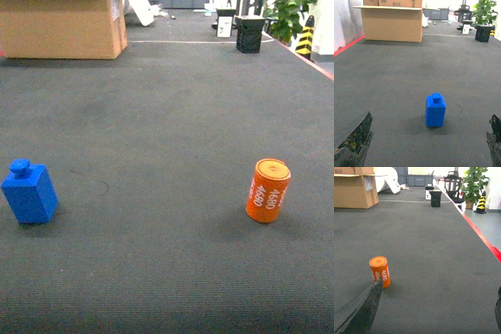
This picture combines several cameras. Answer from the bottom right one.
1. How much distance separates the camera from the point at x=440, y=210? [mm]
I'd estimate 1164 millimetres.
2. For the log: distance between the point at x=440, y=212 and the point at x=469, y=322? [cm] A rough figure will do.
Somewhere around 94 centimetres.
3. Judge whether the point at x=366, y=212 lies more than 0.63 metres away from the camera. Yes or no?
Yes
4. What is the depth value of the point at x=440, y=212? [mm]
Looks like 1119 millimetres.
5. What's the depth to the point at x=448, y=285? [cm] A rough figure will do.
About 40 centimetres from the camera.
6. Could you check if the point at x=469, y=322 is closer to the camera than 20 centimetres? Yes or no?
No
